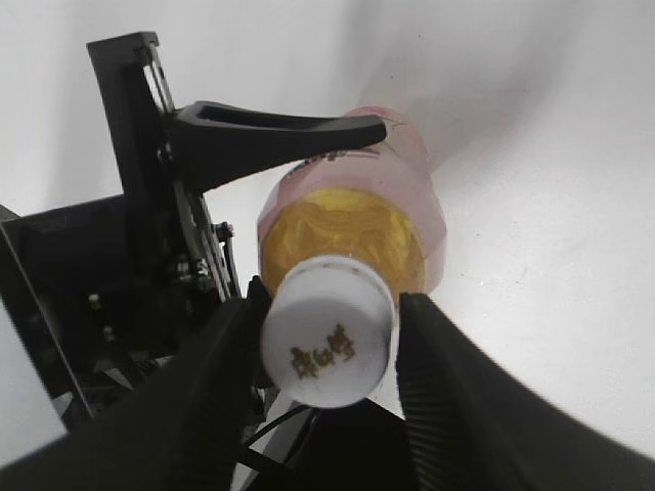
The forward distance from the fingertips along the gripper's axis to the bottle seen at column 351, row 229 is 4 centimeters.
